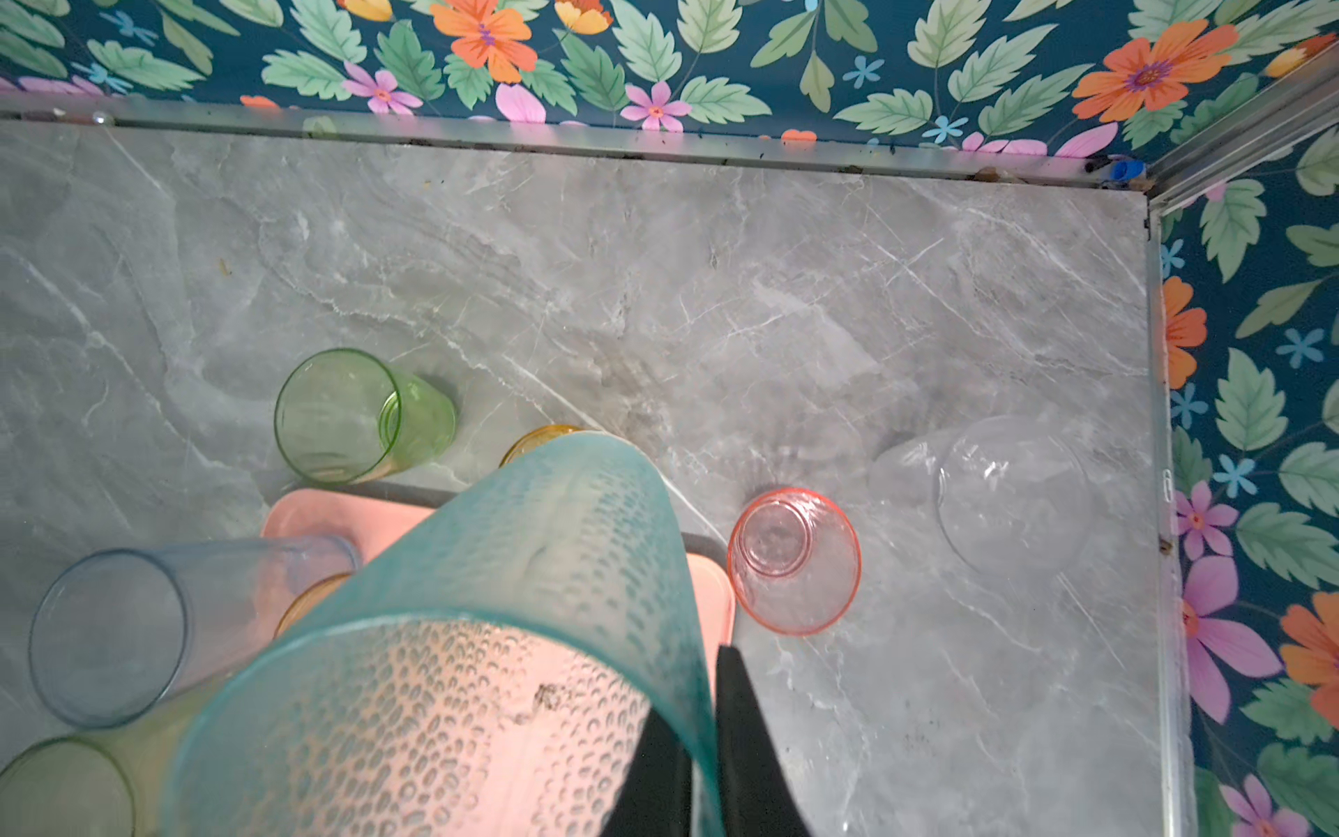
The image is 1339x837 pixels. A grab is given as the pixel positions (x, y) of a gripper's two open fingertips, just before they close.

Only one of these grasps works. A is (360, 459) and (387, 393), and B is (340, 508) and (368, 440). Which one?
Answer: B

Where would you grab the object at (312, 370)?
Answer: [[358, 487], [383, 354]]

